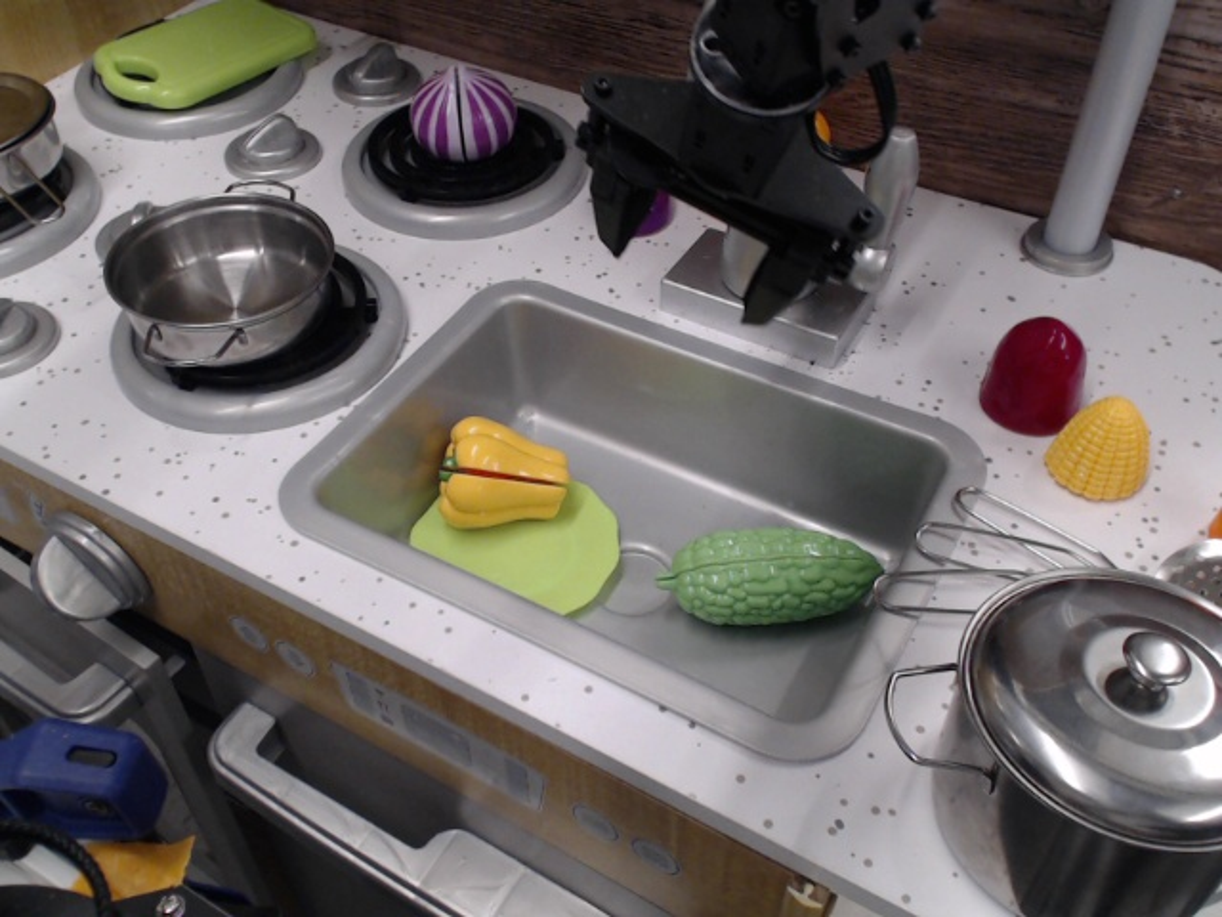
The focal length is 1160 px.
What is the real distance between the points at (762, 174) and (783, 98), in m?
0.033
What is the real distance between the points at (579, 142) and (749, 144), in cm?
7.3
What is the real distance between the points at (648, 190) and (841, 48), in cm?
13.0
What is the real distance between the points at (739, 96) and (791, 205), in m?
0.052
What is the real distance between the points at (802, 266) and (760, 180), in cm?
3.4
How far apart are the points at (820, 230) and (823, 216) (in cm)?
1.1
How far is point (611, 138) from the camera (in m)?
0.372
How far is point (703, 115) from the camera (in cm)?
33.2
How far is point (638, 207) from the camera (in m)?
0.408
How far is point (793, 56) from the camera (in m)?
0.294
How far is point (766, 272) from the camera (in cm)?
37.8
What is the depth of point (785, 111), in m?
0.311
